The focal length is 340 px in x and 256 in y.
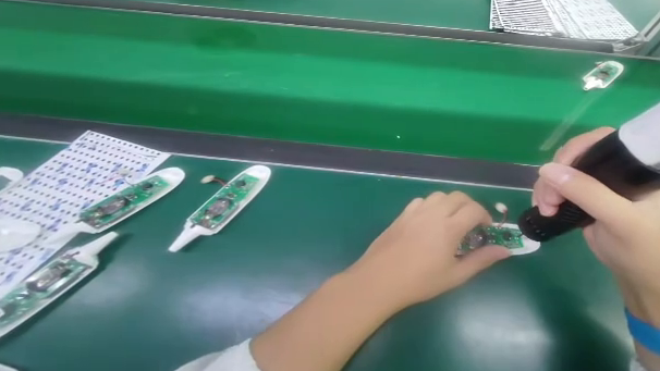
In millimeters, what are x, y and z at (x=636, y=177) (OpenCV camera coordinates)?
(159, 1, 151)

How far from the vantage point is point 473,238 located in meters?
0.336

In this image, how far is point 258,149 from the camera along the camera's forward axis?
0.436 m

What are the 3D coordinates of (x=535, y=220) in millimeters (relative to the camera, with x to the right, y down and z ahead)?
(153, 39, 248)

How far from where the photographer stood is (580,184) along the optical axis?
166mm

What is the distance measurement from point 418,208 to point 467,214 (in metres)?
0.047

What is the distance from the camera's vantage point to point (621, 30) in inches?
17.37

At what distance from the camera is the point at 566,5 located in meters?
0.499

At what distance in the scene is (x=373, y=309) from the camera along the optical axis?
0.293 meters

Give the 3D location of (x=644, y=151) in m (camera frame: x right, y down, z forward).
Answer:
(0.141, -0.015, 0.126)

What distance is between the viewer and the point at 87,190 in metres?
0.456

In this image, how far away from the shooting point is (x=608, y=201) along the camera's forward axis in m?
0.161

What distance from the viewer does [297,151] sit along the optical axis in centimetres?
42.5
